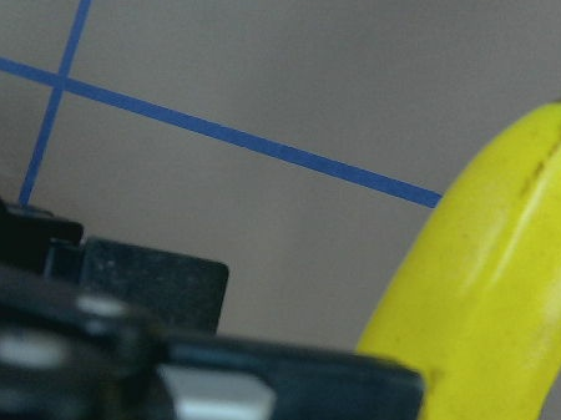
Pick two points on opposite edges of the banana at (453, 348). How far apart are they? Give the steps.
Physical span ≈ 4.1 cm
Edge pixels: (373, 315), (549, 389)
Span in pixels = √((549 − 373)² + (389 − 315)²) = 191 px
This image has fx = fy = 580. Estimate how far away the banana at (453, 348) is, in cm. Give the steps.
Depth = focal length × physical span / span in pixels = 580 × 4.1 / 191 = 12.5 cm
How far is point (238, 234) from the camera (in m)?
0.399
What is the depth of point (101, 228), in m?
0.431
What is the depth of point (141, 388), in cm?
6.8
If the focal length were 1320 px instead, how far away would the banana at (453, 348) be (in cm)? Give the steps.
Depth = focal length × physical span / span in pixels = 1320 × 4.1 / 191 = 28.3 cm
